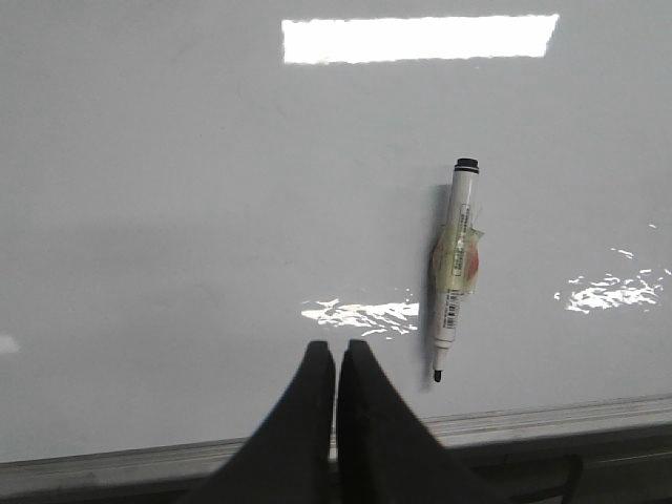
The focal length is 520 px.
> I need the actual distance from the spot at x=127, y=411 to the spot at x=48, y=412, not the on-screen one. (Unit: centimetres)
Just about 4.3 centimetres.
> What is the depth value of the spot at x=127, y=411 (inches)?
Estimated at 11.9 inches.
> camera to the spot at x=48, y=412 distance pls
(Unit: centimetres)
Around 29.7 centimetres.
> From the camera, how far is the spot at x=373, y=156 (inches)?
Somewhere near 13.3 inches.
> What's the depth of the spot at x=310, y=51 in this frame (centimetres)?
Somewhere near 33.6 centimetres.
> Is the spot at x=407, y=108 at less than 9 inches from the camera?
No.
